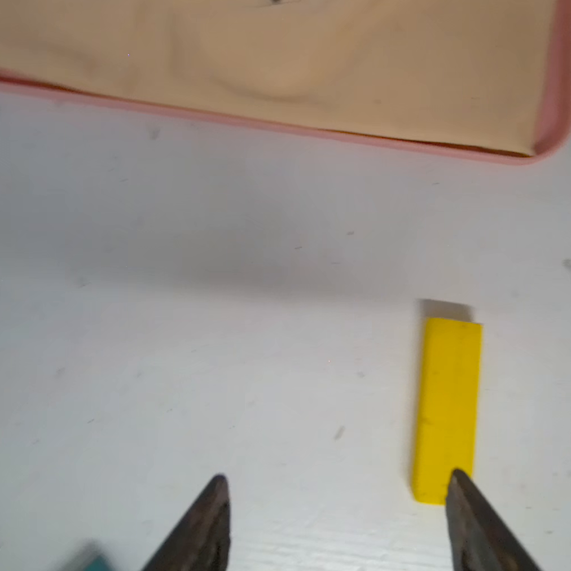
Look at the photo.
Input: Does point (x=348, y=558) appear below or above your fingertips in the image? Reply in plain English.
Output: In the image, point (x=348, y=558) is below the fingertips.
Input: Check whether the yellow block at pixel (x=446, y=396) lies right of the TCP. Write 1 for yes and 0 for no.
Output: 1
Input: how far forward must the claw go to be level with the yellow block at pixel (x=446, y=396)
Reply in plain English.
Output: The remaining forward travel before the fingers are even with the yellow block at pixel (x=446, y=396) is 9.0 centimetres.
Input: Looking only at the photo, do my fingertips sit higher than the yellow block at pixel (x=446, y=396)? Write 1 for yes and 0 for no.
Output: 0.
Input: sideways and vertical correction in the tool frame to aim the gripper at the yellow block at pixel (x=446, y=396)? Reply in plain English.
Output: The in-plane displacement from the gripper axis to the yellow block at pixel (x=446, y=396) amounts to 6.0 centimetres right and 5.7 centimetres down.
